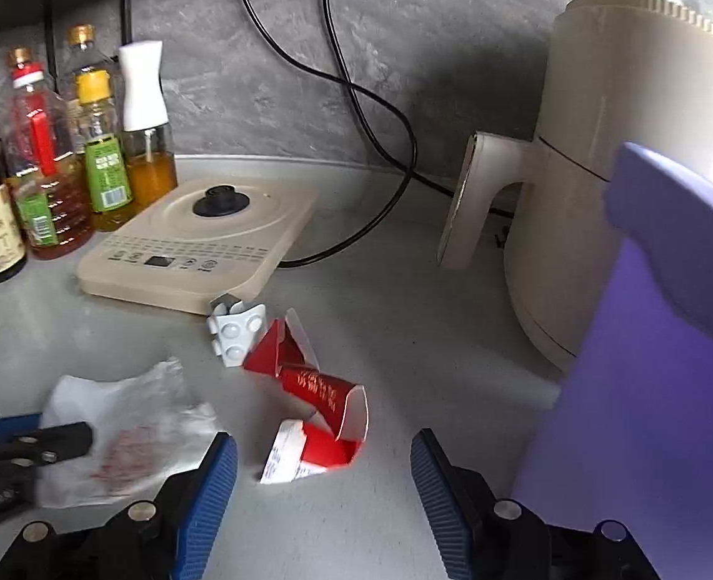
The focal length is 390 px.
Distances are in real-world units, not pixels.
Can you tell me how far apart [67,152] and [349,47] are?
310 mm

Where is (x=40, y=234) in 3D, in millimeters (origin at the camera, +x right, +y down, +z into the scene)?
(-327, -71, 299)

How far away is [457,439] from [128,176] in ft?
1.366

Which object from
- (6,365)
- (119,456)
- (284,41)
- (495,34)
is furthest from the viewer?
(284,41)

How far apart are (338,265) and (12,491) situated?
0.283 m

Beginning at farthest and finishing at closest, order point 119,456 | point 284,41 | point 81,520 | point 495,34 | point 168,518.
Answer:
point 284,41 → point 495,34 → point 119,456 → point 81,520 → point 168,518

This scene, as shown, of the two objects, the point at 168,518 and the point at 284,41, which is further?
the point at 284,41

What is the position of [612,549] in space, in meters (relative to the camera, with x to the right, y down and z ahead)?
(0.054, 0.049, 0.051)

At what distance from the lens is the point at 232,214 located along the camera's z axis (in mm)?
340

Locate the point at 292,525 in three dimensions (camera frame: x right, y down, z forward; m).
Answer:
(-0.027, 0.105, 0.146)

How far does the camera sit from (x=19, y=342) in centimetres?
21.6

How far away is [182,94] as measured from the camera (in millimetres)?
388

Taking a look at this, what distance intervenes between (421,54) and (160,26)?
0.303 meters

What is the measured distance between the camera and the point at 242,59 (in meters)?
0.358

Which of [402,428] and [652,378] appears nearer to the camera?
[652,378]

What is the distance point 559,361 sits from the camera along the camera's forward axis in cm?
23.0

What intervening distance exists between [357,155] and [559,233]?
25.1 centimetres

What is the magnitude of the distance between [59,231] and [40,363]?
0.180 m

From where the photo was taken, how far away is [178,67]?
14.48 inches

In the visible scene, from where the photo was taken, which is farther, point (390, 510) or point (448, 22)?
point (448, 22)

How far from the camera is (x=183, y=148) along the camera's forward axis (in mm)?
430

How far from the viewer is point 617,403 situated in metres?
0.086

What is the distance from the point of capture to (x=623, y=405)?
3.22 inches
